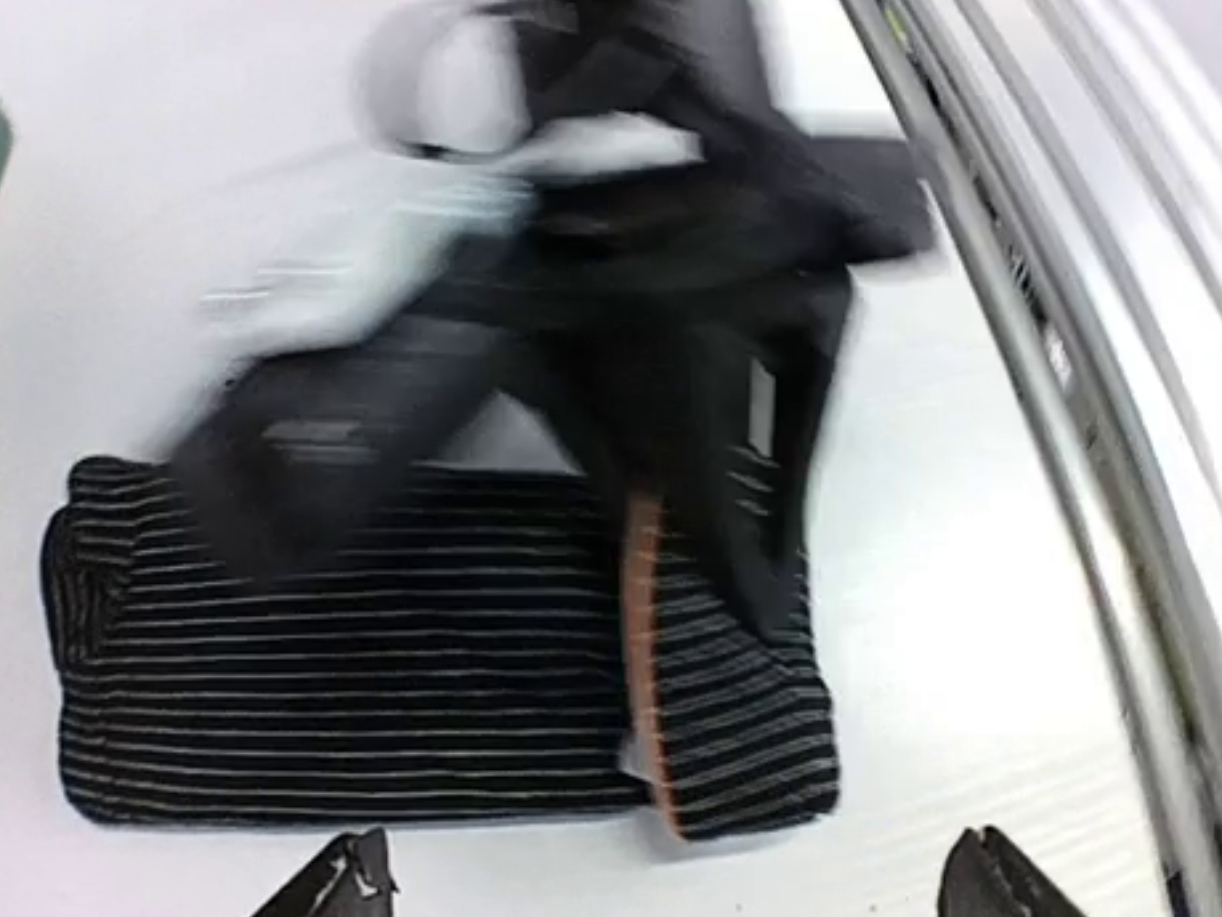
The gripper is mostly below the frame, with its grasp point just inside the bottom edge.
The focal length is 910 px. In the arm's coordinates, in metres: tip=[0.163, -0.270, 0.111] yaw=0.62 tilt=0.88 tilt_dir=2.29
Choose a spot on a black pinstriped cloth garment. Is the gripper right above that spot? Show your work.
Black pinstriped cloth garment: at (460, 673)
Going straight down, the gripper lands at: (727, 848)
Gap right in the picture ≈ -0.063 m
Gap up in the picture ≈ 0.041 m
Picture right, in the arm's axes = (cos(yaw), sin(yaw)) = (cos(0.62), sin(0.62)) = (0.814, 0.581)
Picture up, in the arm's axes = (-sin(yaw), cos(yaw)) = (-0.581, 0.814)
Move = gap right × picture right + gap up × picture up = -0.063 × (0.814, 0.581) + 0.041 × (-0.581, 0.814) = (-0.075, -0.003) m
New position = tip + move = (0.163, -0.270) + (-0.075, -0.003) = (0.088, -0.273) m
Length of the move = √((-0.075)² + (-0.003)²) = 0.075 m
Lined up (within 0.02 m)? 0.075 ≥ 0.02, so no
